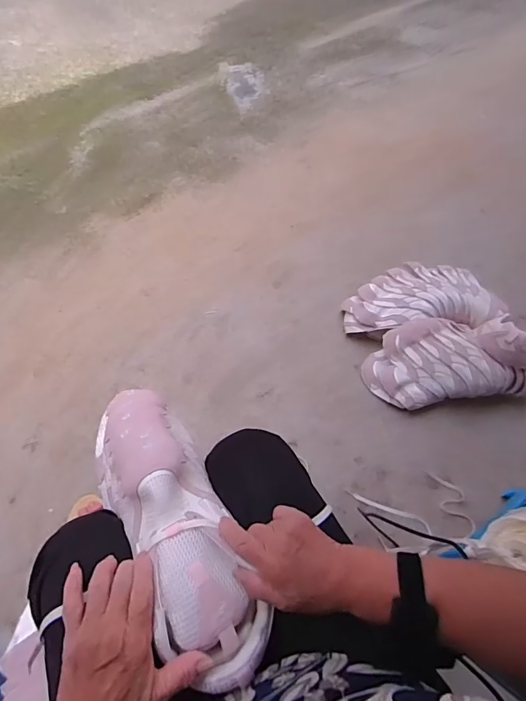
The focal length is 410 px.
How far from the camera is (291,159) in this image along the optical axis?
5.271 ft

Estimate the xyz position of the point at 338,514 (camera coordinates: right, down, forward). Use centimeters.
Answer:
(16.0, 35.1, 92.6)

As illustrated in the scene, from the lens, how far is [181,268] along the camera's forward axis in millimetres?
1247

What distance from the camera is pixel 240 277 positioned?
1216 millimetres

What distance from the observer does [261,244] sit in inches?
50.58

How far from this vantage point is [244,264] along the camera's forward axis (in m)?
1.252

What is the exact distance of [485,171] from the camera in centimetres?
130.7

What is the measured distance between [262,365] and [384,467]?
0.370 meters

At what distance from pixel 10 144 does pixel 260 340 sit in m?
1.357

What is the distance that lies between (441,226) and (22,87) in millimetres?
2007

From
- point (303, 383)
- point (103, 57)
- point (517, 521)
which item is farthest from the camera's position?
point (103, 57)

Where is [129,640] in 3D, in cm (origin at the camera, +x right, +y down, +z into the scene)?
(-11.4, 24.2, 35.9)

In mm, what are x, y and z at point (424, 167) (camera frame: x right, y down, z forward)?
(570, -656, 1459)

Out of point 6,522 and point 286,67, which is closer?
point 6,522

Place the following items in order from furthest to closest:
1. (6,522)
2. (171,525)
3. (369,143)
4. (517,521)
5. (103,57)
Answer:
(103,57), (369,143), (6,522), (517,521), (171,525)

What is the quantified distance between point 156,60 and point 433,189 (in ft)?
5.167

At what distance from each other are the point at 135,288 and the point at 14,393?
42.5 centimetres

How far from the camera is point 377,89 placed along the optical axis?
79.08 inches

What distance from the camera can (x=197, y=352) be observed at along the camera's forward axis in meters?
1.091

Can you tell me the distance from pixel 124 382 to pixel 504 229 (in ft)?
3.962

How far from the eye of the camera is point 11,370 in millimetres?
1006
